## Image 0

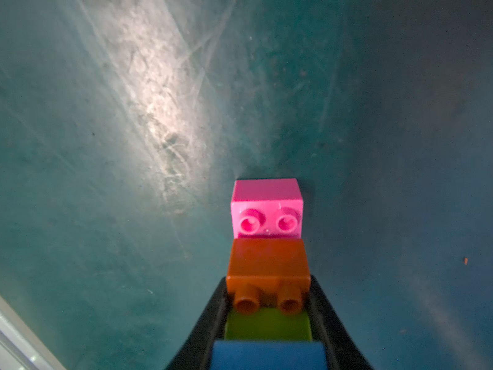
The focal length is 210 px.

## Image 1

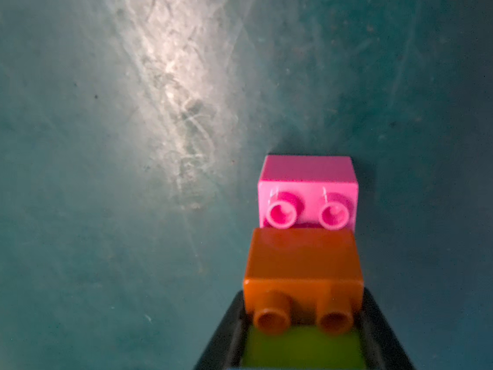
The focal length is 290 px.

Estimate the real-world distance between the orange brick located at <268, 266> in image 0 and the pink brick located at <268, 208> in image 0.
approximately 0.9 inches

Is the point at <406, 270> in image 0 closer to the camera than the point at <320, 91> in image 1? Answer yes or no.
no

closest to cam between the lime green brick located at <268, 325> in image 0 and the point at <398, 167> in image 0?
the lime green brick located at <268, 325> in image 0

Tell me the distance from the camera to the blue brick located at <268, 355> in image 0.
approximately 2.2 inches

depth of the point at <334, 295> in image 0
approximately 5.7 inches

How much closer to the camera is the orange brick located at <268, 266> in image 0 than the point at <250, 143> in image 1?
1.1 inches

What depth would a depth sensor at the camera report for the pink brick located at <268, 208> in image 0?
approximately 3.5 inches

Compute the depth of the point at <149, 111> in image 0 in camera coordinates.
approximately 3.6 inches

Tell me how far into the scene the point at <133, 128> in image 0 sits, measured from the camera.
approximately 3.7 inches

